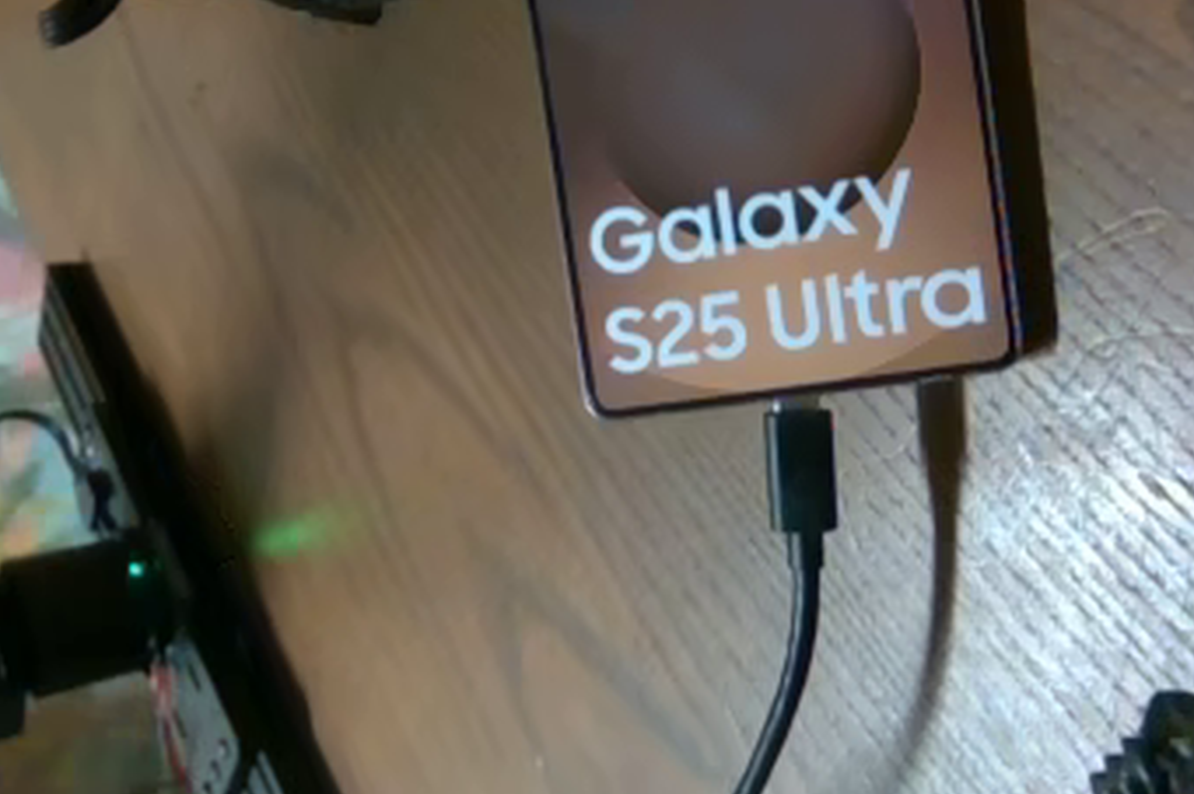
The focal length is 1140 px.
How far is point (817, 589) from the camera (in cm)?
22.3
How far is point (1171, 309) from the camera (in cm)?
17.5
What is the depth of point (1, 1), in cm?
67.0
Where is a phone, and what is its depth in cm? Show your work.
Location: (782, 26)
Opposite edges: (548, 114), (1024, 54)
Apparent size = √((1024 − 548)² + (114 − 54)²) = 480 px
Physical size ≈ 8.6 cm
Depth = focal length × physical size / apparent size = 1140 × 8.6 / 480 = 20.4 cm
